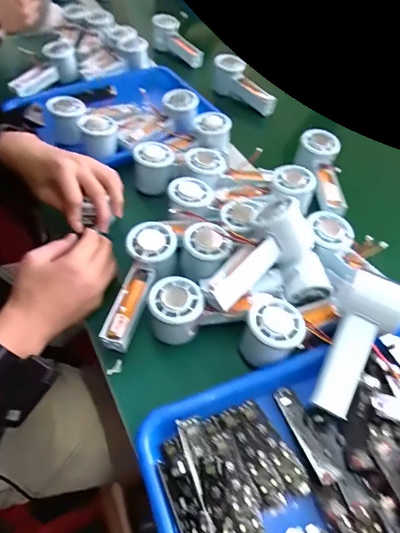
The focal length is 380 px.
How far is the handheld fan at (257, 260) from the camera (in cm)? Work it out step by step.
Endpoints: (210, 305), (301, 213)
Real size ≈ 14.4 cm
Size in the image = √((301 - 210)² + (305 - 213)²) = 129 px
Distance = focal length · real size / size in the image = 380 · 14.4 / 129 = 42.4 cm
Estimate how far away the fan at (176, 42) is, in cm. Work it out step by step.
Endpoints: (152, 28), (203, 53)
Real size ≈ 13.3 cm
Size in the image = √((203 - 152)² + (53 - 28)²) = 57 px
Distance = focal length · real size / size in the image = 380 · 13.3 / 57 = 88.7 cm
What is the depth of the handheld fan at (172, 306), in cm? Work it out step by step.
Endpoints: (175, 276), (175, 346)
Real size ≈ 7.7 cm
Size in the image = 346 - 276 = 70 px
Distance = focal length · real size / size in the image = 380 · 7.7 / 70 = 41.8 cm
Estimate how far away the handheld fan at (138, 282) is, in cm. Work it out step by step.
Endpoints: (159, 222), (123, 353)
Real size ≈ 15.7 cm
Size in the image = √((159 - 123)² + (353 - 222)²) = 136 px
Distance = focal length · real size / size in the image = 380 · 15.7 / 136 = 43.9 cm
